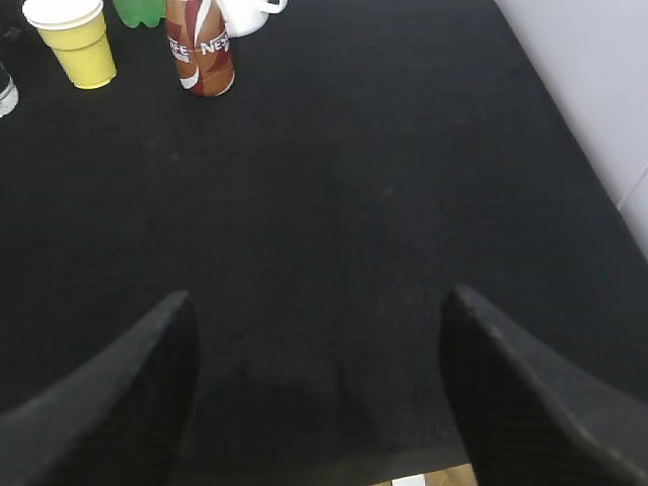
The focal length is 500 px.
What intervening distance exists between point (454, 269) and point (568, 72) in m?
0.263

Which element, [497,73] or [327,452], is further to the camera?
[497,73]

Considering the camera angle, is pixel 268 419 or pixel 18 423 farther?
pixel 268 419

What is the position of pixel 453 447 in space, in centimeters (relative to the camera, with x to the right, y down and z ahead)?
(7.9, 13.9, 31.3)

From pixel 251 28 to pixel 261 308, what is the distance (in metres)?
0.337

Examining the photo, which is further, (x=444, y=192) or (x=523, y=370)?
(x=444, y=192)

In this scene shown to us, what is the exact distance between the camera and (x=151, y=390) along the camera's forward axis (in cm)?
8.8

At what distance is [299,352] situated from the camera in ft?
1.149

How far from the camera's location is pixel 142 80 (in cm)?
51.9

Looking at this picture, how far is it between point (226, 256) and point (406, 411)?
0.178m

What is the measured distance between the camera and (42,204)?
0.431 metres

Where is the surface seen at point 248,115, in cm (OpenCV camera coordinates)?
(-7.6, -10.6, 48.5)

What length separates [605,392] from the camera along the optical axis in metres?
0.077

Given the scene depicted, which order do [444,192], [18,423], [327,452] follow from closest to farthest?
1. [18,423]
2. [327,452]
3. [444,192]

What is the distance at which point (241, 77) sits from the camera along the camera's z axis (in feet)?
1.696

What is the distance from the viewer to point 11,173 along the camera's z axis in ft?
1.481

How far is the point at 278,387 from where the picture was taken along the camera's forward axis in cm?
33.7

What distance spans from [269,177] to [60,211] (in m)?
0.179

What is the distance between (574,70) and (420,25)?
16.8cm

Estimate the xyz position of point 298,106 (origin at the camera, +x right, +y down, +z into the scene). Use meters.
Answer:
(-0.028, -0.116, 0.490)

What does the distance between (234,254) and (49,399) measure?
32.2 centimetres

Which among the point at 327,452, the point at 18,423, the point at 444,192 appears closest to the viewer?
the point at 18,423

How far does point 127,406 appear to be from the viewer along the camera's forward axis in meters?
0.080
